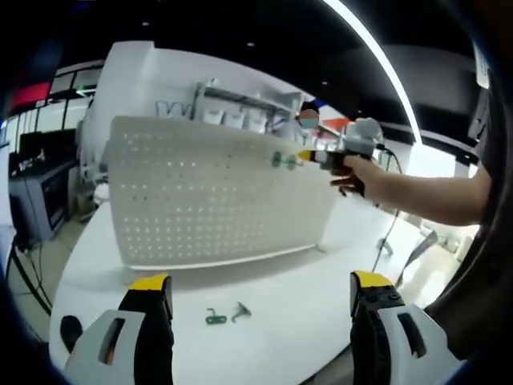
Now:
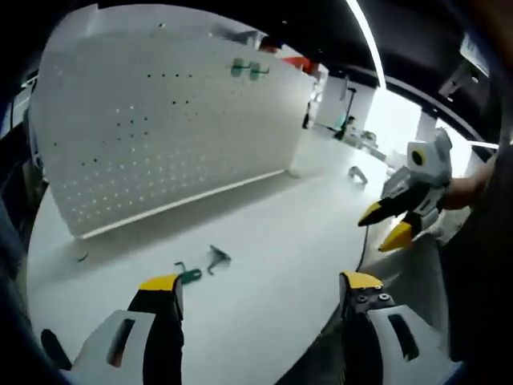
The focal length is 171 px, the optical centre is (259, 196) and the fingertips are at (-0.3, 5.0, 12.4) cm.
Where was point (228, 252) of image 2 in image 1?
[250, 309]
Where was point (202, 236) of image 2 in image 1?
[232, 293]
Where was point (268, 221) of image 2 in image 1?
[290, 290]
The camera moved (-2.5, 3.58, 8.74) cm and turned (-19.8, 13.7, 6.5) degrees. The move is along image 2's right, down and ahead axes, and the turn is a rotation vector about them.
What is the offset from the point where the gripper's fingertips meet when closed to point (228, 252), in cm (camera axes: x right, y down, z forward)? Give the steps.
Same point in image 1: (250, 309)
Lens distortion: too large to triangulate
Depth ≈ 29.4 cm
Right of the camera ≈ -5.6 cm
Down from the camera ≈ 10.2 cm
From the fingertips = (right, down, depth) − fingertips = (-5.6, 10.2, 29.4) − (-0.3, 5.0, 12.4) = (-5.3, 5.2, 17.0) cm
Between the fingers? no
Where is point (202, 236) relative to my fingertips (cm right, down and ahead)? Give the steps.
Same point in image 1: (232, 293)
Lens distortion: too large to triangulate
Depth ≈ 31.2 cm
Right of the camera ≈ -11.0 cm
Down from the camera ≈ 7.8 cm
From the fingertips = (right, down, depth) − fingertips = (-11.0, 7.8, 31.2) − (-0.3, 5.0, 12.4) = (-10.7, 2.8, 18.8) cm
Between the fingers? no
